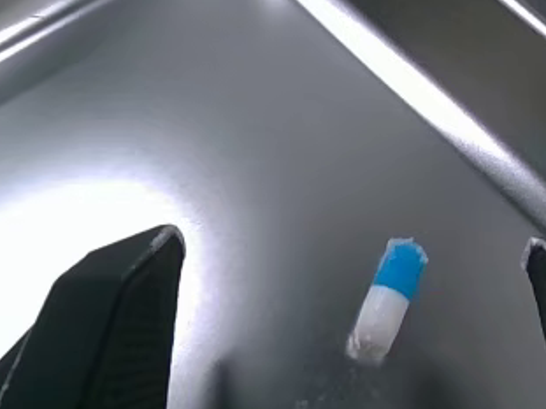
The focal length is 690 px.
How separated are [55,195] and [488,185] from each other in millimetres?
92

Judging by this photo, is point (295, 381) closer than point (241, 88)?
Yes

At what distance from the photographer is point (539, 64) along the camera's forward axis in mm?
141

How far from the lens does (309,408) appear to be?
0.124 metres

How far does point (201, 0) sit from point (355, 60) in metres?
0.041

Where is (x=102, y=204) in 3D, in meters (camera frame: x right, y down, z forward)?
(-0.034, 0.000, 0.140)

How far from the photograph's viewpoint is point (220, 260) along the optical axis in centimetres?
13.6

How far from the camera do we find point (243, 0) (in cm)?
17.1

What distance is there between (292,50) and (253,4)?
0.66 inches

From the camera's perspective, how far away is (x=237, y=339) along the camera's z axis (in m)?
0.129

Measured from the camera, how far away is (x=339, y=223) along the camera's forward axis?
5.61 inches

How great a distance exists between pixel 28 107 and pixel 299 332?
7.6 centimetres

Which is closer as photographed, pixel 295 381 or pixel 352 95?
pixel 295 381

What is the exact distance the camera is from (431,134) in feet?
0.511

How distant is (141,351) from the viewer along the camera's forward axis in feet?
0.256

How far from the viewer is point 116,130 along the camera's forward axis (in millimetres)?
150

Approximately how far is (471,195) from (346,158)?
28 millimetres

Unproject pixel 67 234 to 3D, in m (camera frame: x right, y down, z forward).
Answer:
(-0.040, 0.006, 0.137)

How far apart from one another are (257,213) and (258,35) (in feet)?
0.159

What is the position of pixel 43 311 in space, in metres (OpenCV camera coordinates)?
(-0.024, 0.011, 0.072)
